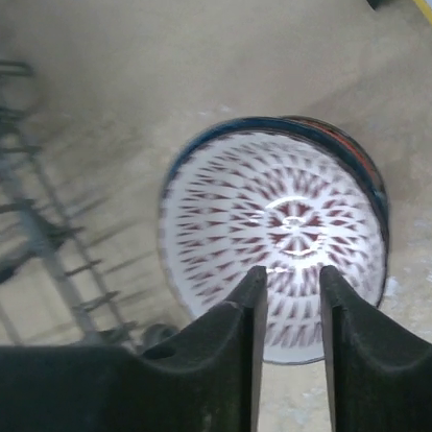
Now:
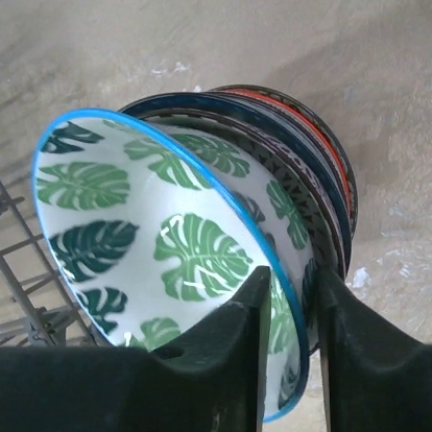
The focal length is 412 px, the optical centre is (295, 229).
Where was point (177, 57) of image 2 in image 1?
[222, 101]
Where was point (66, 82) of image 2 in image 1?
[122, 127]
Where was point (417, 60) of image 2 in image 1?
[430, 91]
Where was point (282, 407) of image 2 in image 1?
moved
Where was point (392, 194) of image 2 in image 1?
[416, 208]
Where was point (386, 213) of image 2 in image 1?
[411, 225]
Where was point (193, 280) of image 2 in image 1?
hidden
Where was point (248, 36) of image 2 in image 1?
[284, 79]
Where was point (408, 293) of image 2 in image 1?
out of view
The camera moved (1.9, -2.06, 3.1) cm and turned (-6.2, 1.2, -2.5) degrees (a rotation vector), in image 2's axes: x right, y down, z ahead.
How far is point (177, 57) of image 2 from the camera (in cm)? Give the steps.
In image 1: (222, 101)
Lens distortion: small
Corrected for the turn = (222, 101) rotated by (6.2, -1.2, 2.5) degrees = (217, 46)
Parallax in x = 217 - 177 = 40 px
Pixels from centre = 217 - 295 = -78 px
Depth = (focal length × move right - pixels from centre × move ahead) / parallax = (412 × 1.9 - (-78) × 3.1) / 40 = (782.8 - (-241.8)) / 40 = 1024.6 / 40 = 25.6 cm
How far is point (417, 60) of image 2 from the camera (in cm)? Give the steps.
In image 1: (430, 91)
Lens distortion: small
Corrected for the turn = (430, 91) rotated by (6.2, -1.2, 2.5) degrees = (433, 47)
Parallax in x = 433 - 417 = 16 px
Pixels from centre = 433 - 295 = 138 px
Depth = (focal length × move right - pixels from centre × move ahead) / parallax = (412 × 1.9 - 138 × 3.1) / 16 = (782.8 - 427.8) / 16 = 355 / 16 = 22.2 cm
